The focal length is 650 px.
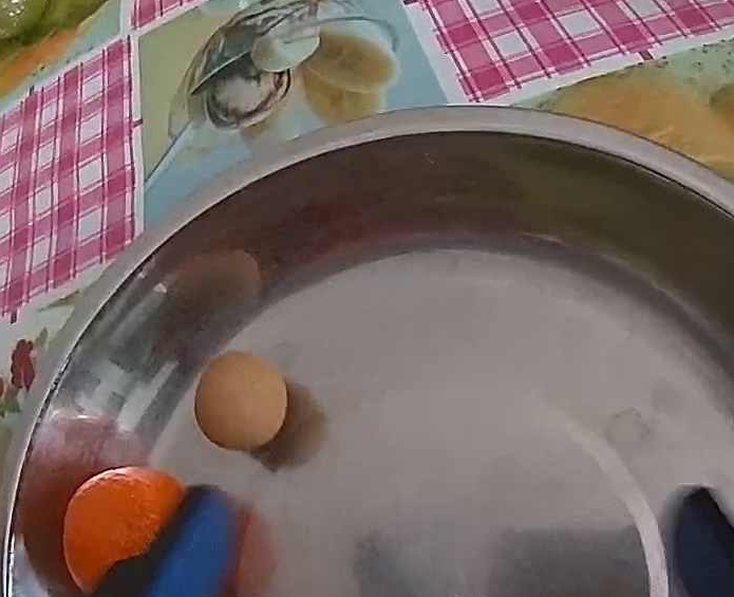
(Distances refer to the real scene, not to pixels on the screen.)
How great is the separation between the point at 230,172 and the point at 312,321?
1.87 inches

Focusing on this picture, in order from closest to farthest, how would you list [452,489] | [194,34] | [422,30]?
[452,489] < [422,30] < [194,34]

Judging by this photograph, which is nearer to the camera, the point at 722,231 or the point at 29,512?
the point at 722,231

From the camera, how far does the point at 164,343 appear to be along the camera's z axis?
7.10 inches

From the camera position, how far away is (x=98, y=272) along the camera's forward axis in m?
0.22

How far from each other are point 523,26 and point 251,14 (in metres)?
0.12

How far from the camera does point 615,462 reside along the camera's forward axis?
0.476 ft

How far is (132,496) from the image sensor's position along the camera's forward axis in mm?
145

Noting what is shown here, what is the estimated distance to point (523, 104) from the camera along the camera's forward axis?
195 mm

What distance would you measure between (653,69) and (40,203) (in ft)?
0.80

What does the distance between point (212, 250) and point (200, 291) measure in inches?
0.49

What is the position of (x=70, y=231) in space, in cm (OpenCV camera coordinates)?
(-11.8, -2.7, 23.6)

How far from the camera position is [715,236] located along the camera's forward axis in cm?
13.3

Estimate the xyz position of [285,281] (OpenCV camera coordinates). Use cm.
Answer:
(-2.3, -0.5, 18.4)

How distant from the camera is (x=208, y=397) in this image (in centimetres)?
15.6

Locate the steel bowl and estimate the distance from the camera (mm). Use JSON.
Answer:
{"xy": [658, 186], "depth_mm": 139}

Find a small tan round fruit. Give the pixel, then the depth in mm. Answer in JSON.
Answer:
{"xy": [241, 400], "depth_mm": 155}

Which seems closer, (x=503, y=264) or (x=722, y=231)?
(x=722, y=231)

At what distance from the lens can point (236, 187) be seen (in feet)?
0.56
